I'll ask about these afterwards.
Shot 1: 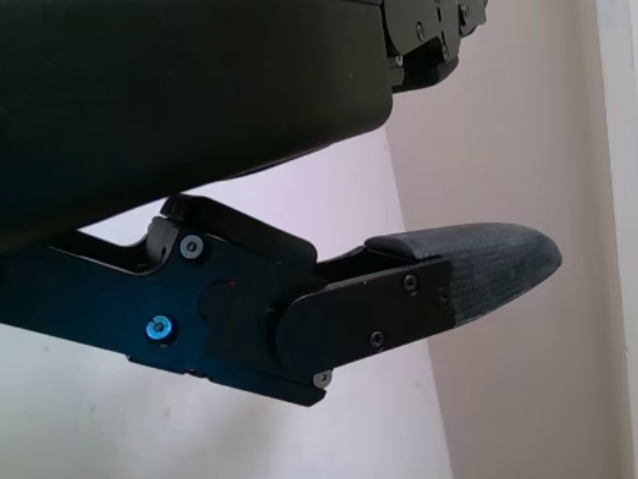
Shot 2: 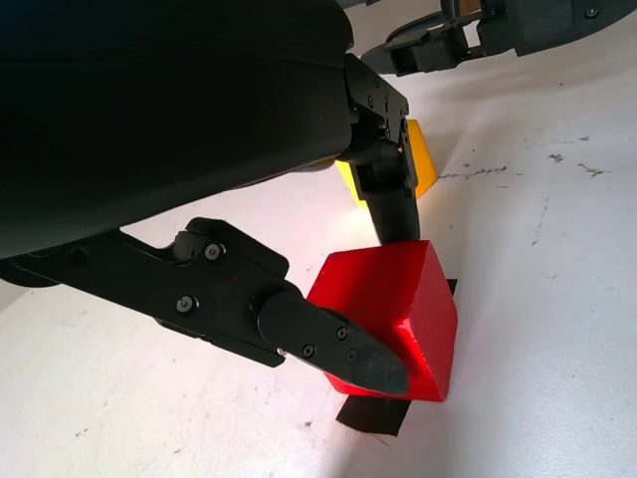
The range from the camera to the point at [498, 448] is 13 cm.
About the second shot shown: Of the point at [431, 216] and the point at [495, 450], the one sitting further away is the point at [431, 216].
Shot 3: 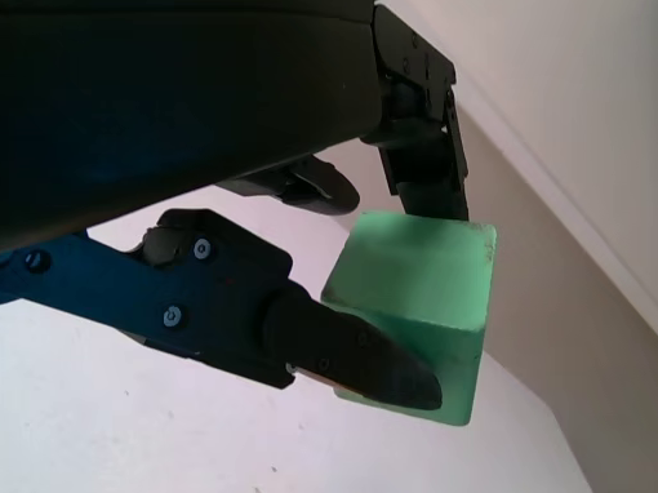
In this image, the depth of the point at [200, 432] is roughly 28 cm.
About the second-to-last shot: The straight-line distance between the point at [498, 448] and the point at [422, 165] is 17 cm.
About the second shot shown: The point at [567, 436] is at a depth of 12 cm.
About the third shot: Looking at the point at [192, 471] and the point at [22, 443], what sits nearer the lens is the point at [22, 443].
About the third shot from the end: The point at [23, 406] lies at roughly 17 cm from the camera.
